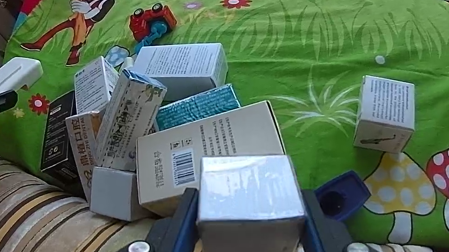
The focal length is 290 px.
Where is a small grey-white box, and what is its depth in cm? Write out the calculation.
Location: (250, 203)
Endpoints: (197, 214), (305, 210)
Span in the image = √((305 - 197)² + (214 - 210)²) = 108 px
Real span ≈ 3.9 cm
Depth = focal length · real span / span in the image = 290 · 3.9 / 108 = 10.5 cm
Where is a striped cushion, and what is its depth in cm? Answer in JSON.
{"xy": [15, 226], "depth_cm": 15.1}
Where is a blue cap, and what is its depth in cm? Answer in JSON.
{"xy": [343, 196], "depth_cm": 17.3}
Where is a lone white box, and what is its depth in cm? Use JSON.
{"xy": [384, 113], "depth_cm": 18.0}
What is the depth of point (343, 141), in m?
0.217
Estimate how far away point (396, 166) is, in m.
0.198
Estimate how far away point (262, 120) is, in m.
0.180
